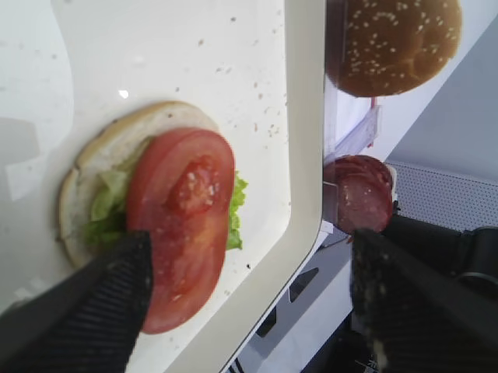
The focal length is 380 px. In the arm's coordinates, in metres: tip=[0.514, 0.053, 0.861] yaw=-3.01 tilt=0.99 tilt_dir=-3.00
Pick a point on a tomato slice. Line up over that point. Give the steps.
Tomato slice: at (182, 182)
Going straight down, the gripper lands at: (148, 218)
Gap right in the image ≈ 0.018 m
Gap up in the image ≈ 0.009 m
Image right, in the arm's axes = (cos(yaw), sin(yaw)) = (cos(-3.01), sin(-3.01)) = (-0.991, -0.131)
Image up, in the arm's axes = (-sin(yaw), cos(yaw)) = (0.131, -0.991)
Move = gap right × image right + gap up × image up = 0.018 × (-0.991, -0.131) + 0.009 × (0.131, -0.991) = (-0.017, -0.011) m
New position = tip + move = (0.514, 0.053) + (-0.017, -0.011) = (0.497, 0.042) m
Length of the move = √((-0.017)² + (-0.011)²) = 0.02025 m
Already lined up (within 0.02 m)? 0.02025 ≥ 0.02, so no
